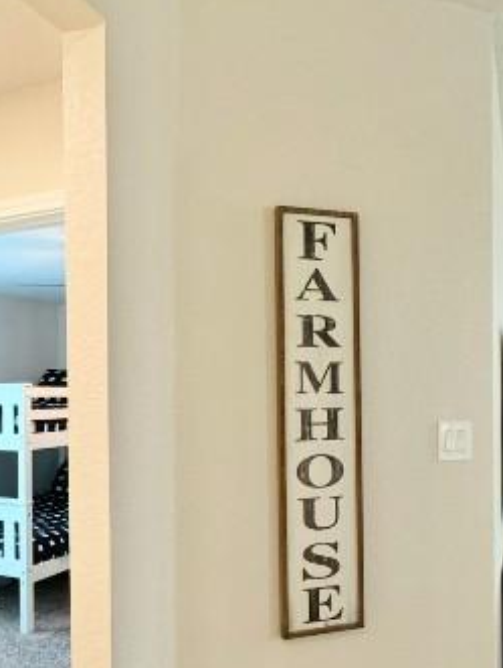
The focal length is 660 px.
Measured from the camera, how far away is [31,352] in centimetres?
682

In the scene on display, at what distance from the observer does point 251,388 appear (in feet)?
5.32

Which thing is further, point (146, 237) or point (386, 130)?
point (386, 130)

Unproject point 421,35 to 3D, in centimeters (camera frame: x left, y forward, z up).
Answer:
(-47, 192, 81)

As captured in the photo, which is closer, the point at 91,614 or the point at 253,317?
the point at 91,614

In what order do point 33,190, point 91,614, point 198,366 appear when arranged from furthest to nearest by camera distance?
point 33,190
point 198,366
point 91,614

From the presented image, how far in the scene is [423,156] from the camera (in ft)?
6.12

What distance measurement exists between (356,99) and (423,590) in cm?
134

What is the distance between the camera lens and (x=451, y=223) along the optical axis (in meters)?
1.88

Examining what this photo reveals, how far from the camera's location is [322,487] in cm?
165

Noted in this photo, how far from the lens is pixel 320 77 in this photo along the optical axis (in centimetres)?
177

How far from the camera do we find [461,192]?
74.7 inches

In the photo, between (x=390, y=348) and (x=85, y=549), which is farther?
(x=390, y=348)

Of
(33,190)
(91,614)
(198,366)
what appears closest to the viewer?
(91,614)

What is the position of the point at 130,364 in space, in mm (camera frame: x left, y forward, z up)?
(258, 1401, -72)

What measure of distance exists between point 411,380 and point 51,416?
329 centimetres

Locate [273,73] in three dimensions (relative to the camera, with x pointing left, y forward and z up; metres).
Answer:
(-0.06, 1.73, 0.64)

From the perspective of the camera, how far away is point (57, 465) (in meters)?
5.94

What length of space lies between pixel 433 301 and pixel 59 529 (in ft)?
11.3

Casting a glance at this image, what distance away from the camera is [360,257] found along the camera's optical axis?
1763 millimetres

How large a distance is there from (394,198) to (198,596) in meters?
1.15

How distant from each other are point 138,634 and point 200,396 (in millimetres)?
557

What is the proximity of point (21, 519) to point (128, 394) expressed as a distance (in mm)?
3059
